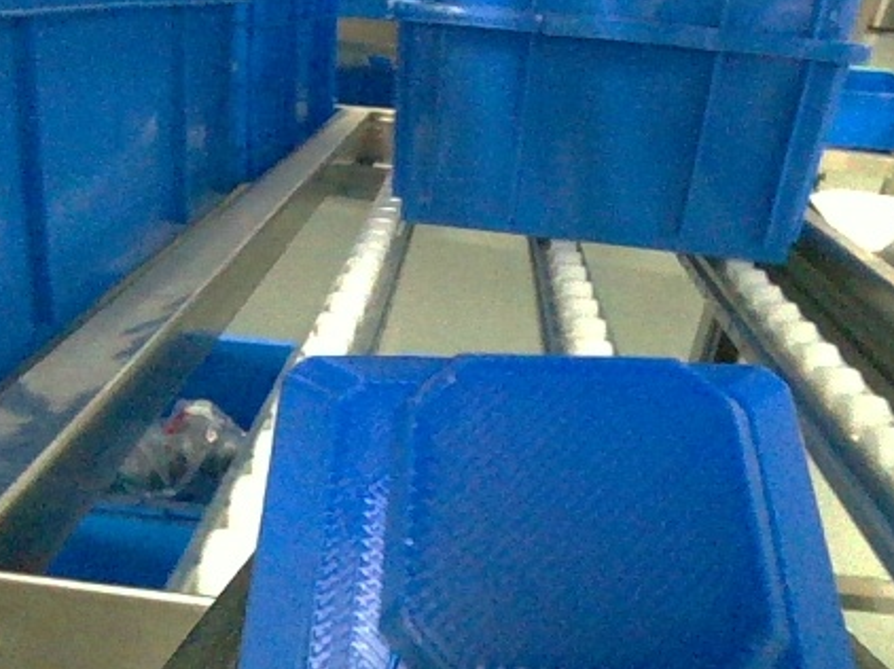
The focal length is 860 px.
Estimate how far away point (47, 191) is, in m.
0.395
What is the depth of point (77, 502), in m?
0.332
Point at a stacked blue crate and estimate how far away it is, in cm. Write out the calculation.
Pixel: (638, 51)
Opposite edges: (392, 2), (862, 53)
Size in pixels = √((862 − 392)² + (53 − 2)²) = 473 px
True size ≈ 33.7 cm
Distance = focal length × true size ÷ size in pixels = 860 × 33.7 ÷ 473 = 61.3 cm
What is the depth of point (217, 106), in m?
0.647
